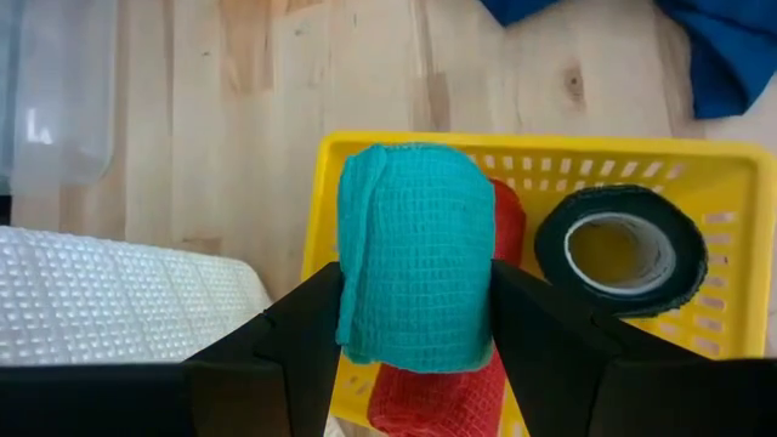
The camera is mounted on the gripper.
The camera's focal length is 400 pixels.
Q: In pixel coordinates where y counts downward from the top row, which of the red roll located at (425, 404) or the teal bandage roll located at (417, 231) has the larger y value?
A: the red roll
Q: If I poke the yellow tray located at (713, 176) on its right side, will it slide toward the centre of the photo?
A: yes
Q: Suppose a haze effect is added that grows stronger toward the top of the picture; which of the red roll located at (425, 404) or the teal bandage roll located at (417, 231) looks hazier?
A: the teal bandage roll
